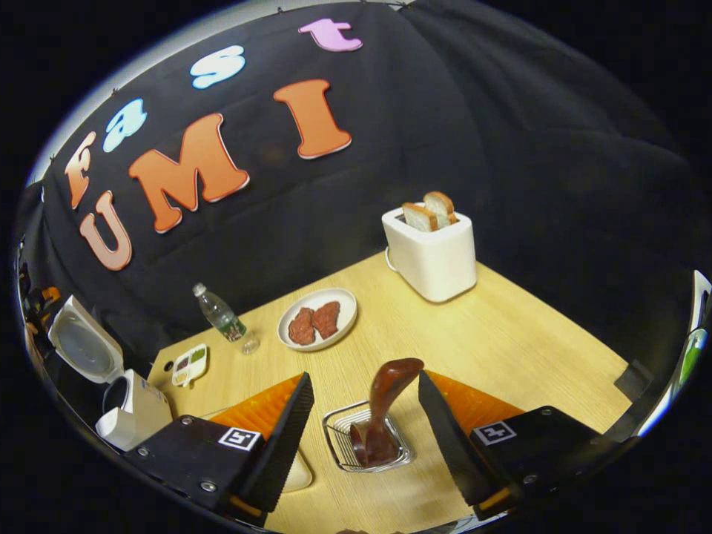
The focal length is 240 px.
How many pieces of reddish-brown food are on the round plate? There are two pieces on the plate.
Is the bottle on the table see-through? Yes, it's clear.
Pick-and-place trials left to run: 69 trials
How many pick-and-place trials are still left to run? There are 69 trials left to run.
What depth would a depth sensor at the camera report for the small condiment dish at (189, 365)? 21 inches
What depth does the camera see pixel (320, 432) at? 11 inches
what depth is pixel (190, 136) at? 18 inches
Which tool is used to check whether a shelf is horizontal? A spirit level.
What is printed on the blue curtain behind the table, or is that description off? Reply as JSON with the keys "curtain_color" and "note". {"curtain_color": "black", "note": "The curtain is black, not blue, and it has colorful letters on it."}
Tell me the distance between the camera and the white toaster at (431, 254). 15 inches
